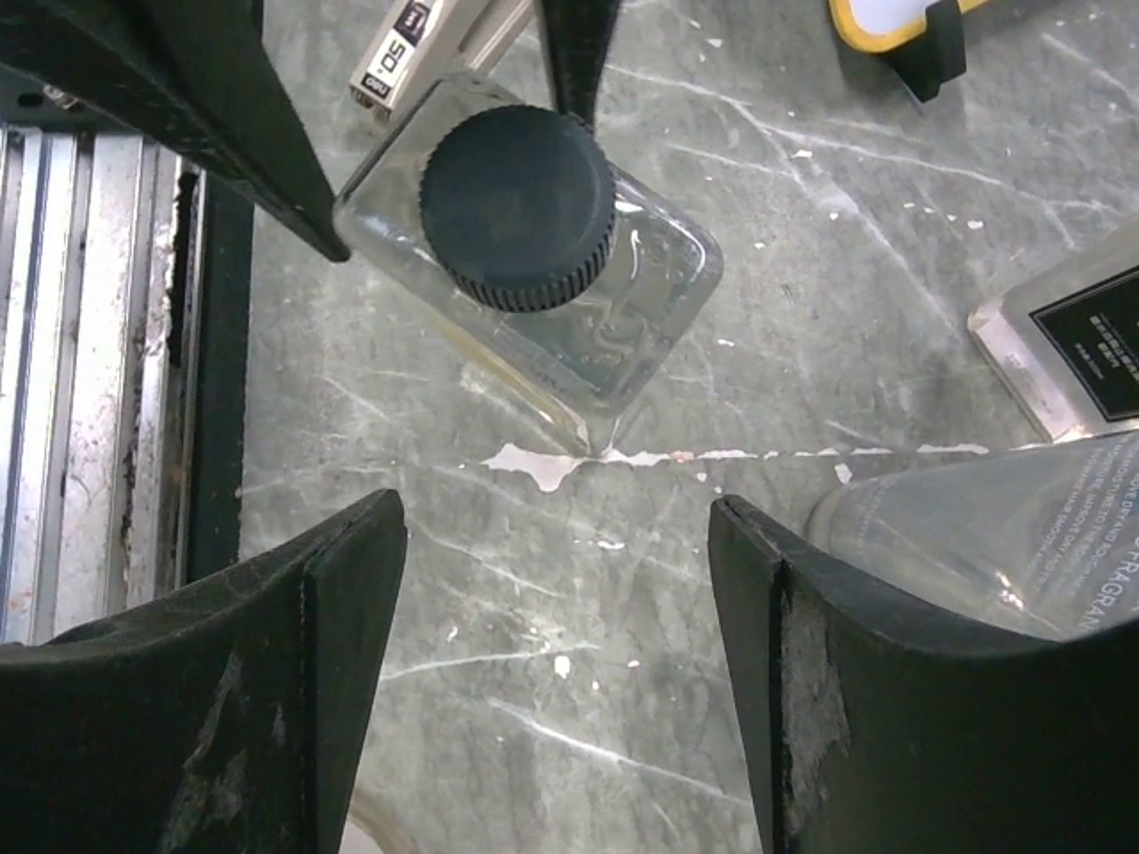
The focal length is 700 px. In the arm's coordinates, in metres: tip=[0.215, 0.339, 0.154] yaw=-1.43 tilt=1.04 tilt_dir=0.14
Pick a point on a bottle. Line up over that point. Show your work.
Bottle: pixel (566, 280)
Going straight down, the gripper lands at: (576, 516)
Gap right in the image ≈ 0.000 m
Gap up in the image ≈ 0.036 m
Image right, in the arm's axes = (cos(yaw), sin(yaw)) = (cos(-1.43), sin(-1.43)) = (0.140, -0.990)
Image up, in the arm's axes = (-sin(yaw), cos(yaw)) = (0.990, 0.140)
Move = gap right × image right + gap up × image up = 0.000 × (0.140, -0.990) + 0.036 × (0.990, 0.140) = (0.036, 0.005) m
Target = tip + move = (0.215, 0.339) + (0.036, 0.005) = (0.251, 0.344) m
Distance to move = √(0.036² + 0.005²) = 0.036 m
Lined up already (within 0.02 m)? 0.036 ≥ 0.02, so no
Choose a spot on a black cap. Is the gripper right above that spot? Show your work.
Black cap: pixel (516, 187)
Going straight down, the gripper lands at: (576, 516)
Gap right in the image ≈ -0.009 m
Gap up in the image ≈ 0.052 m
Image right, in the arm's axes = (cos(yaw), sin(yaw)) = (cos(-1.43), sin(-1.43)) = (0.140, -0.990)
Image up, in the arm's axes = (-sin(yaw), cos(yaw)) = (0.990, 0.140)
Move = gap right × image right + gap up × image up = -0.009 × (0.140, -0.990) + 0.052 × (0.990, 0.140) = (0.050, 0.016) m
Target = tip + move = (0.215, 0.339) + (0.050, 0.016) = (0.265, 0.355) m
Distance to move = √(0.050² + 0.016²) = 0.052 m
Lined up (within 0.02 m)? 0.052 ≥ 0.02, so no
